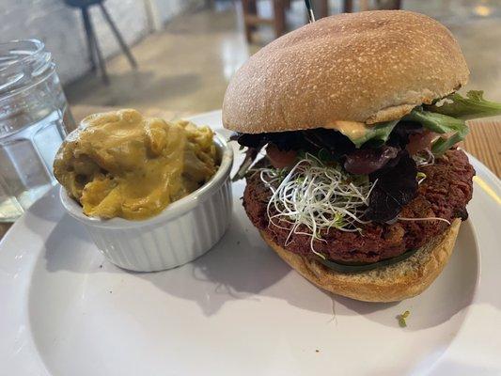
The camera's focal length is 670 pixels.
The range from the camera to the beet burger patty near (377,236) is 30.9 cm.
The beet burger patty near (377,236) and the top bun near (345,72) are 7.5 cm apart.
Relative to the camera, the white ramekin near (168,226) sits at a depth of 34.9 cm.
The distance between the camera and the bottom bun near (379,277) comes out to 31.8 cm.
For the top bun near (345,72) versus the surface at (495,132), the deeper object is the surface at (495,132).
